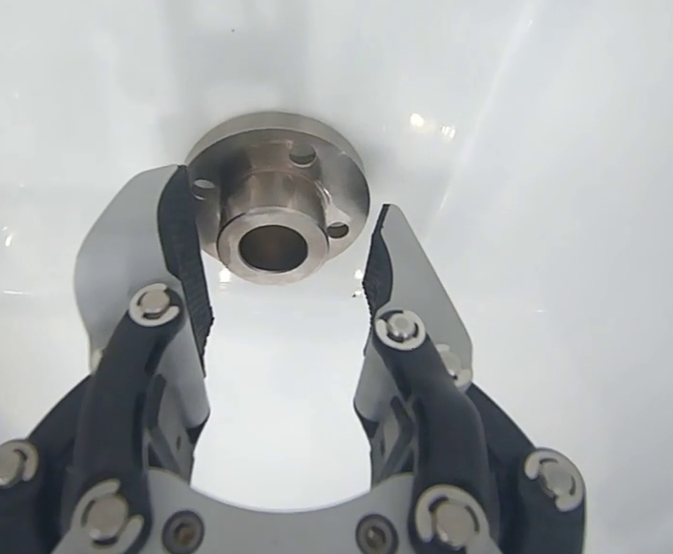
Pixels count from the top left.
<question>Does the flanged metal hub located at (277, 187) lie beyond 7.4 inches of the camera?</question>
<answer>No</answer>
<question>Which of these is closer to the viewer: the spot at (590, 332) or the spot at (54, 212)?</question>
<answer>spot at (54, 212)</answer>
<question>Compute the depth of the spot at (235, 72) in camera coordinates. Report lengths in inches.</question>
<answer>4.2</answer>
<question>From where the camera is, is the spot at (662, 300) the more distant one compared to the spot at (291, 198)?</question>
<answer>Yes</answer>
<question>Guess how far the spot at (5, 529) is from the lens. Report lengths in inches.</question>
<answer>2.4</answer>
